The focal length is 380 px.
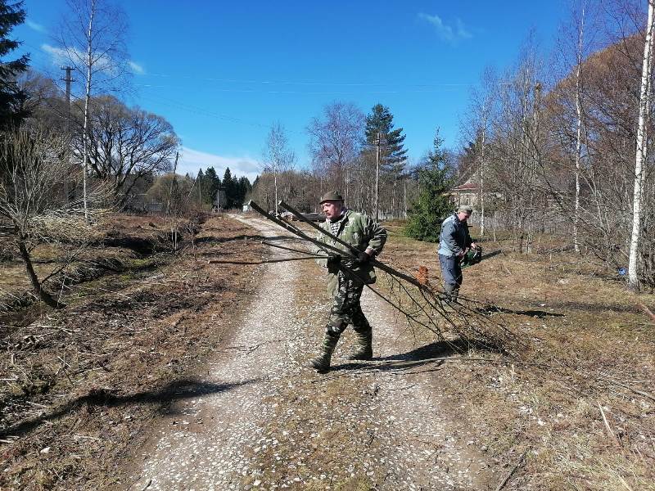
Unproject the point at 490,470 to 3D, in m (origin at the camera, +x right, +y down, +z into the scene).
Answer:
(1.31, 1.81, 3.08)

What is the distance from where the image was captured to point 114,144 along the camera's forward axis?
47.7m

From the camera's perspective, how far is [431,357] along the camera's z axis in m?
5.38

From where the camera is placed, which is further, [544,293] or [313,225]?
[544,293]

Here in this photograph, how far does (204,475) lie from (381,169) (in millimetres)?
48464

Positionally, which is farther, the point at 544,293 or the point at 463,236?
the point at 544,293

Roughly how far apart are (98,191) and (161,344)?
403 inches

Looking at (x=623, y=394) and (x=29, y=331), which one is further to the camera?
(x=29, y=331)

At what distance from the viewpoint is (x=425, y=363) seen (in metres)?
5.14

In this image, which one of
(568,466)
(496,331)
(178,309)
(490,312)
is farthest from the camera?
(178,309)

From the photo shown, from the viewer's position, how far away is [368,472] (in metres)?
3.08

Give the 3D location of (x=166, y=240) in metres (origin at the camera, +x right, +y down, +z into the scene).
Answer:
(-8.20, -0.27, 19.48)

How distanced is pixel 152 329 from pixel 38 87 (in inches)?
1492

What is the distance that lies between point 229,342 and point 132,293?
459 centimetres

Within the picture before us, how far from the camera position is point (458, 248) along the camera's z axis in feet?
22.0

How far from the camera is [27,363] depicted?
5.47 meters

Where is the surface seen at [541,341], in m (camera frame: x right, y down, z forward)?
(3.17, 1.43, 5.67)

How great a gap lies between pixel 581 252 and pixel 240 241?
51.6 ft

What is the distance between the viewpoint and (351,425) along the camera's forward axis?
3.71 metres

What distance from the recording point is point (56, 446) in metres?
3.58

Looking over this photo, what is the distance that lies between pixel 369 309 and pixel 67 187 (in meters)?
12.0

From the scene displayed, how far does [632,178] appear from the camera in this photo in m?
9.10

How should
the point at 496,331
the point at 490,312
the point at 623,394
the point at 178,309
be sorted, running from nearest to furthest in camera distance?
the point at 623,394, the point at 496,331, the point at 490,312, the point at 178,309
